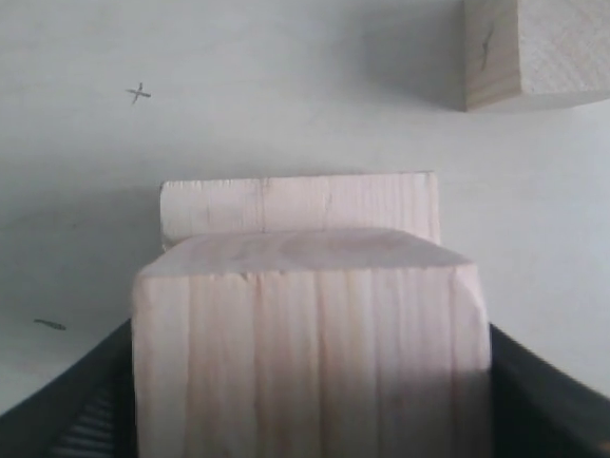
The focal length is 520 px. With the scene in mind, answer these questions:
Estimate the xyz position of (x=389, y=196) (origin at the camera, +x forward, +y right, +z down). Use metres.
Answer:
(0.148, 0.024, -0.009)

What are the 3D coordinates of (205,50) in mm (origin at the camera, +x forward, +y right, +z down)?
(218, -43, -76)

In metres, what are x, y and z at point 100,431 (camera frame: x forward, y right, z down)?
(0.086, -0.033, 0.033)

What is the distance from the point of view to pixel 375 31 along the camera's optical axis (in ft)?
0.724

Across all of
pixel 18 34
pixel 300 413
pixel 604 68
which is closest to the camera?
pixel 300 413

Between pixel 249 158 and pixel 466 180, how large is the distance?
95 millimetres

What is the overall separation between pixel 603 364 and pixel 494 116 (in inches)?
4.73

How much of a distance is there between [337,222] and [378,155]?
0.086 metres

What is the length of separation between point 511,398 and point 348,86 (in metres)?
0.163

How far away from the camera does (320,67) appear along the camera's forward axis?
0.725 ft

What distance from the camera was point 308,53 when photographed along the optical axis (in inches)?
8.67

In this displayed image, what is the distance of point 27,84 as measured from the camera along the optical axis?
8.49 inches

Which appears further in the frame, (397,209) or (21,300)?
(21,300)

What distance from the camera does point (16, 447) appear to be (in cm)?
6.9

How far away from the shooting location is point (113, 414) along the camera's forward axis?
92 mm

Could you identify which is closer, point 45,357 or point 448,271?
point 448,271

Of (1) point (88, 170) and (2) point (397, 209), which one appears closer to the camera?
(2) point (397, 209)

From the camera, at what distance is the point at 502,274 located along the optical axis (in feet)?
0.766

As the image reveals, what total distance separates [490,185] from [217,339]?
6.84 inches

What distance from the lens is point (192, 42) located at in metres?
0.218

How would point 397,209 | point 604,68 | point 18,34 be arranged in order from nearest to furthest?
point 397,209
point 604,68
point 18,34

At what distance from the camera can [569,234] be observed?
0.233 meters
